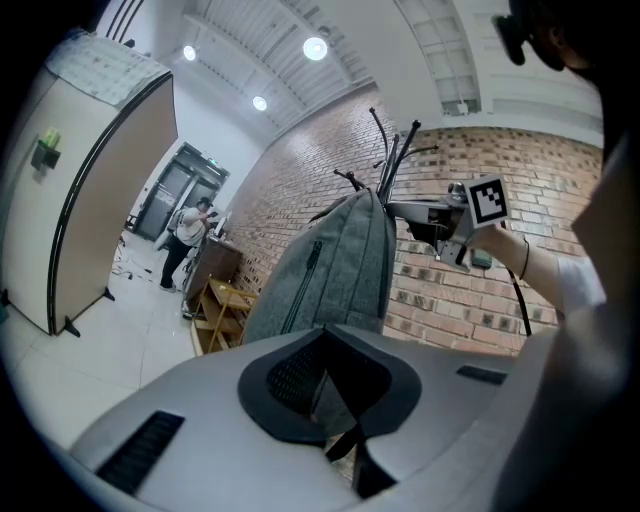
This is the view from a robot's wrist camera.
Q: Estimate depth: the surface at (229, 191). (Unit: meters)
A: 3.595 m
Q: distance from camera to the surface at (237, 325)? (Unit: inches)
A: 45.6 in
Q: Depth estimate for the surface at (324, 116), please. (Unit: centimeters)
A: 222.3 cm
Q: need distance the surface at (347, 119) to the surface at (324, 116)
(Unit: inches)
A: 39.3 in
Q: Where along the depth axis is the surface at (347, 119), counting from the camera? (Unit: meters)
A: 1.618 m
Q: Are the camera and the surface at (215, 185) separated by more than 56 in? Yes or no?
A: Yes
